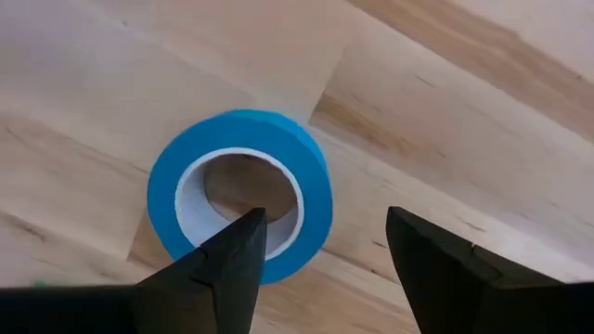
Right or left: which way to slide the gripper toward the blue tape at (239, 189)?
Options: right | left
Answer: left
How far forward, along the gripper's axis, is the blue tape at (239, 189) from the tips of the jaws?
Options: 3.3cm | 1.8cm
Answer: 1.8cm
